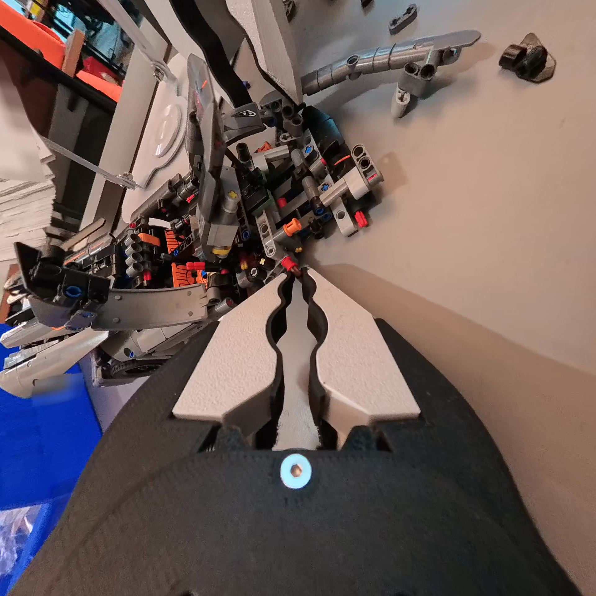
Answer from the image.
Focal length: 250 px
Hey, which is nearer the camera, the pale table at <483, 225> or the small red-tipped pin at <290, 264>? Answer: The pale table is nearer.
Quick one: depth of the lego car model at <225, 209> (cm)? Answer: About 12.3 cm.
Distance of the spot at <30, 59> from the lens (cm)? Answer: Maybe 79.2 cm.
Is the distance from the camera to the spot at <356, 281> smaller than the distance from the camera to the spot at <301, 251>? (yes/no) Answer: Yes
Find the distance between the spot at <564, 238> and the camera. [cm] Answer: Around 9.6 cm.
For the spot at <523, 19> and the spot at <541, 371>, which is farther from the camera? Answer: the spot at <523, 19>
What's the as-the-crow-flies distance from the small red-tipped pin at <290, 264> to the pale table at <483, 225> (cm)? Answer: Estimated: 9.3 cm.
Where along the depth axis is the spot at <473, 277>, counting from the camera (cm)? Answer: The spot at <473, 277> sits about 11.0 cm away.
